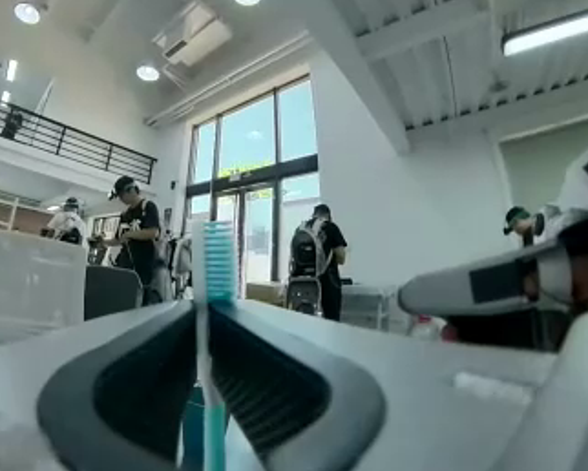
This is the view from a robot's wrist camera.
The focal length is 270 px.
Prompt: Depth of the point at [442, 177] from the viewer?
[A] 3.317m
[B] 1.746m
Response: A

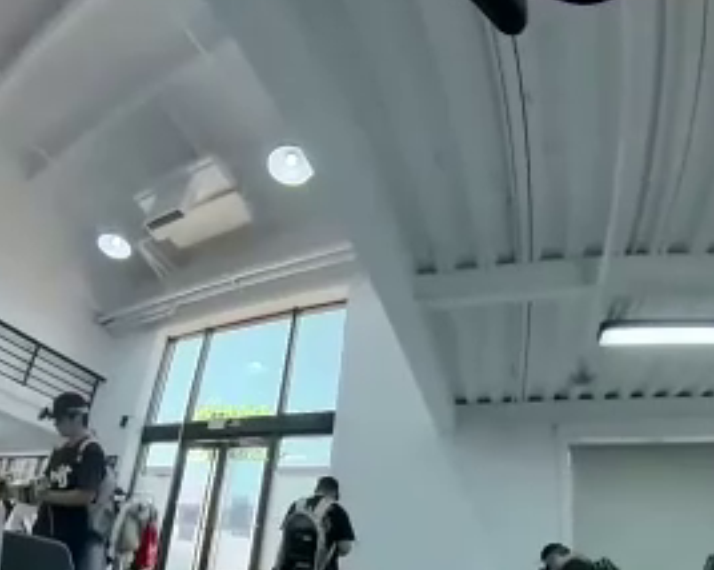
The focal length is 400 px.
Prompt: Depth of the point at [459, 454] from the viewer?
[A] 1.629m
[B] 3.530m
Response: B

